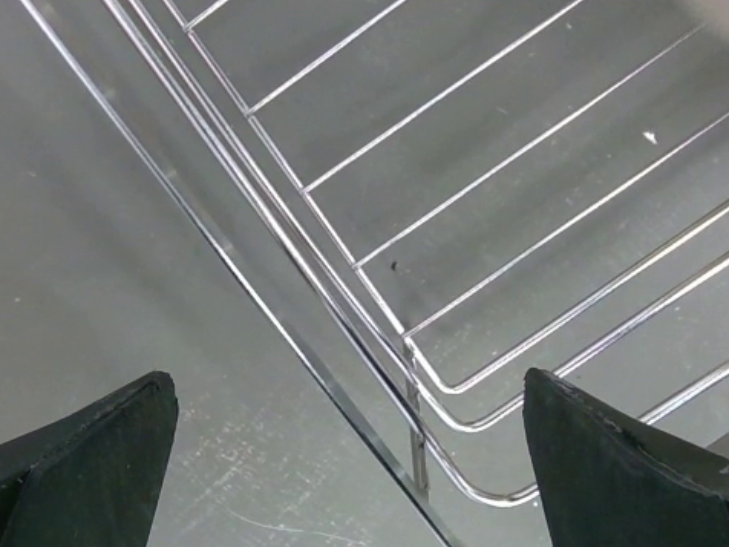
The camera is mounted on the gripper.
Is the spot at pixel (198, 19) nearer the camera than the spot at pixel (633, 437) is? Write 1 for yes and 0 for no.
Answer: 0
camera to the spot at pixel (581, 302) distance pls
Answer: Around 9.4 inches.
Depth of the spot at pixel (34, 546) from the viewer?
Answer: Around 3.2 inches.
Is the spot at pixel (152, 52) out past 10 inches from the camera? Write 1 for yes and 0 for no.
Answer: 0
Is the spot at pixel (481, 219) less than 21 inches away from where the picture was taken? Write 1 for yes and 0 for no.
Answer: 1
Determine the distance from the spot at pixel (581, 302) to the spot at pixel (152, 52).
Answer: Around 7.2 inches.
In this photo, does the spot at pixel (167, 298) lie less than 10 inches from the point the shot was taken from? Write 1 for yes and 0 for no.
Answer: 1
